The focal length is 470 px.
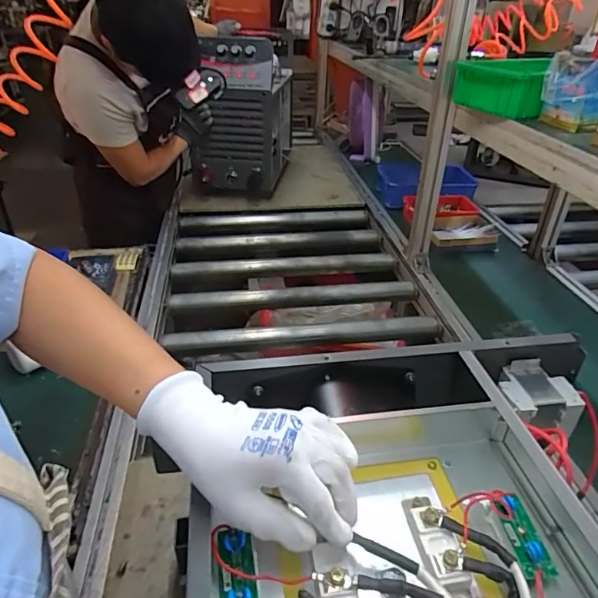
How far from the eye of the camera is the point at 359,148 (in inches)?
81.09

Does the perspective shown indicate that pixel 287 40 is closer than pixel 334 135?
Yes

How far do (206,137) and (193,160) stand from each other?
83 mm

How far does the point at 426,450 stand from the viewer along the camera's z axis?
0.448 metres

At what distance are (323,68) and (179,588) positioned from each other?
7.908 feet

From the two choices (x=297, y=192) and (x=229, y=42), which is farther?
(x=297, y=192)

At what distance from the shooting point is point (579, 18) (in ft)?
5.640

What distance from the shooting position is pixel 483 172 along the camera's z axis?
77.55 inches

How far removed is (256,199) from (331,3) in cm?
133.5

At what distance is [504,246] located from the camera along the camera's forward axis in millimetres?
1295

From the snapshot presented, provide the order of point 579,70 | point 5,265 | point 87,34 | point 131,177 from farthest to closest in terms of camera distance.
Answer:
point 131,177, point 87,34, point 579,70, point 5,265

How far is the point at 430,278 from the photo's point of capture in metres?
1.145

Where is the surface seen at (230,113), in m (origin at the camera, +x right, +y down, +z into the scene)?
(-0.214, -0.578, 1.453)

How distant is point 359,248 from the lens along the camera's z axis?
136.2cm

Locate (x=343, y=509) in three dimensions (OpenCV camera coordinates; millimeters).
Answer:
(33, 153, 339)

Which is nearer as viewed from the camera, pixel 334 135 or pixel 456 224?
pixel 456 224

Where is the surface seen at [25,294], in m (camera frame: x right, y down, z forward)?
(-0.212, -0.003, 0.362)

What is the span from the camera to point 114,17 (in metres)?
0.963

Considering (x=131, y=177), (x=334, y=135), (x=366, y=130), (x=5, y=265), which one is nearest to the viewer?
(x=5, y=265)

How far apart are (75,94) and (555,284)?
1.245 m

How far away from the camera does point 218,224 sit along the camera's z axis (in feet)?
4.905

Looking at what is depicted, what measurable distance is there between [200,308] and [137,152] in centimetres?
48.5

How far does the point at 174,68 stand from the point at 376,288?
67.3cm
